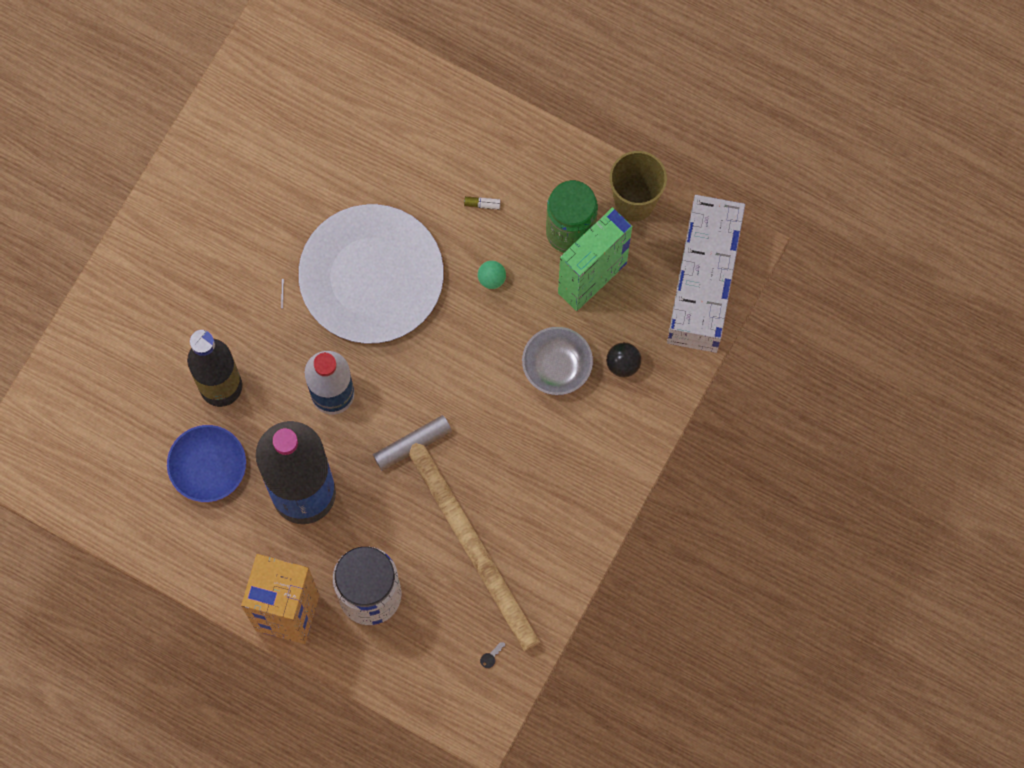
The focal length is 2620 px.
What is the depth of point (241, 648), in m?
4.21
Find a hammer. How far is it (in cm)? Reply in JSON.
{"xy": [457, 520], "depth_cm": 354.2}
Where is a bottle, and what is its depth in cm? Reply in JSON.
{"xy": [329, 382], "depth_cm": 348.0}
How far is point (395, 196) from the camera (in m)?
3.68
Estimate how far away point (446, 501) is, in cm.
354.8
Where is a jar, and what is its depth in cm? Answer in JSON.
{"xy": [367, 585], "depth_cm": 340.0}
